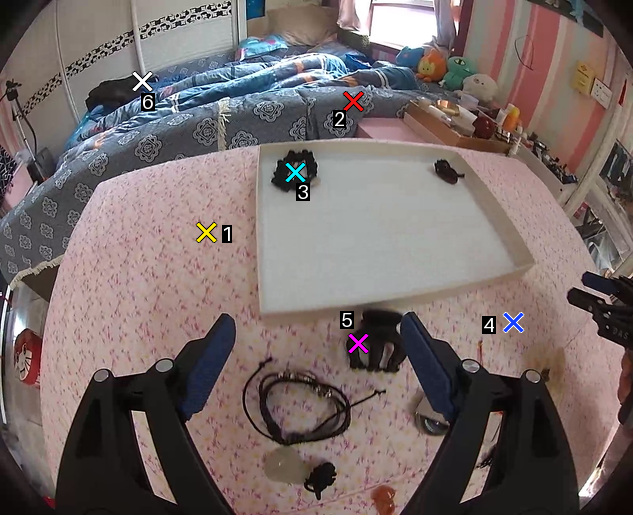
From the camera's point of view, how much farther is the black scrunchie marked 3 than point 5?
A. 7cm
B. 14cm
B
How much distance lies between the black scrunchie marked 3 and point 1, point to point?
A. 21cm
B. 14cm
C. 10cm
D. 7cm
B
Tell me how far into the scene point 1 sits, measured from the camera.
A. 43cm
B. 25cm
B
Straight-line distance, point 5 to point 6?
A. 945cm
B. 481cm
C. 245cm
C
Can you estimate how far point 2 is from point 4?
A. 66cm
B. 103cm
A
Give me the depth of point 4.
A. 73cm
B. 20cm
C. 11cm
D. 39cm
B
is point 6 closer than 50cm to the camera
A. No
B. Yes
A
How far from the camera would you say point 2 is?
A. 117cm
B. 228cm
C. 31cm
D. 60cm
D
